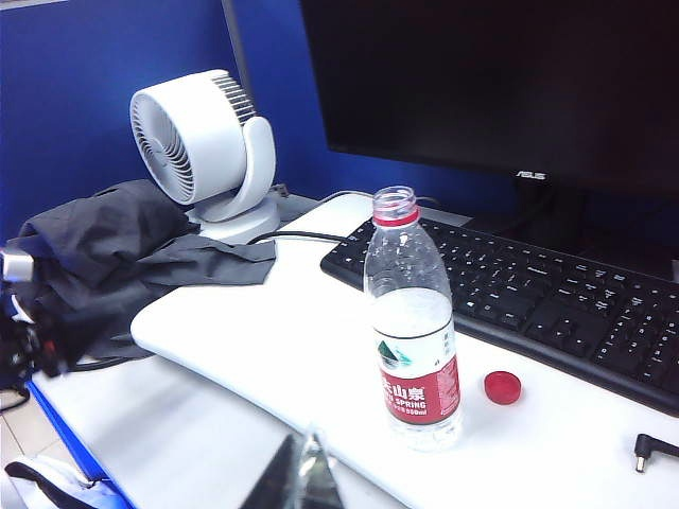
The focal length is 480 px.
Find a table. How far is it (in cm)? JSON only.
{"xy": [266, 339], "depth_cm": 56.5}
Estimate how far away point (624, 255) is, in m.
0.58
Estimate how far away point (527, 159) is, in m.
0.51
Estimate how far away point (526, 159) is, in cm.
51.4
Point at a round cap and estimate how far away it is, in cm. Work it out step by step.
Position in the image: (504, 387)
Endpoints: (485, 388), (521, 388)
Size in the image = 521 - 485 = 36 px
Physical size ≈ 3.2 cm
Distance from the camera = focal length · physical size / size in the image = 480 · 3.2 / 36 = 42.7 cm
